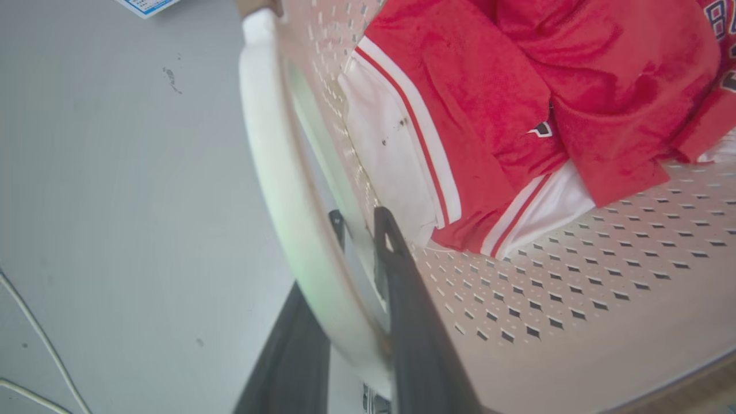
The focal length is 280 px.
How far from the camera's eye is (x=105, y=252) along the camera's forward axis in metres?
0.336
